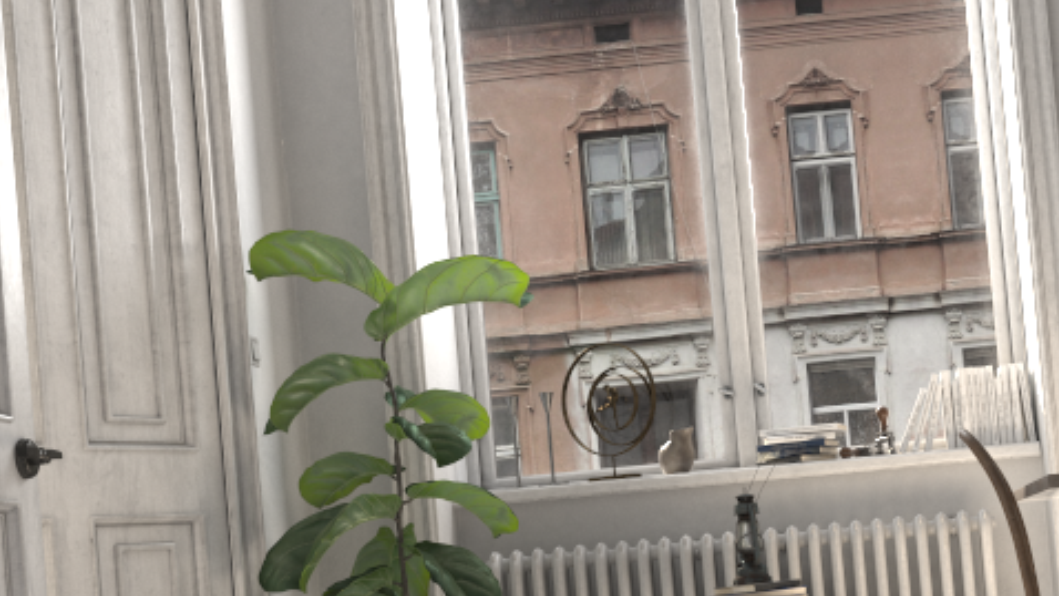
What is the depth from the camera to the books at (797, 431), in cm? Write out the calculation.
Edges: (758, 432), (847, 433)
Physical size parallel to the image plane ≈ 27.2 cm
Size in pixels = sqrt((847 - 758)^2 + (433 - 432)^2) = 89 px
Focal length ≈ 1960 px
Depth = focal length * physical size / size in pixels = 1960 * 27.2 / 89 = 599.0 cm
